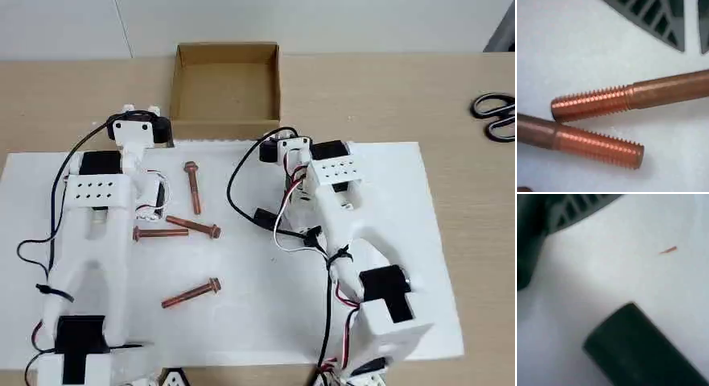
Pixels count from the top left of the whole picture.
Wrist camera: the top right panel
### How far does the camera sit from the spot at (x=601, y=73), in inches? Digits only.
6.6

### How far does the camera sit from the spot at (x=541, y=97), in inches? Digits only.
7.0

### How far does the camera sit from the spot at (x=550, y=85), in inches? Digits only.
6.8

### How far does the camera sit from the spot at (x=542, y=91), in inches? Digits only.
6.9

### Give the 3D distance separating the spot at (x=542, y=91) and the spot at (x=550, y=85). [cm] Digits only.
0.9

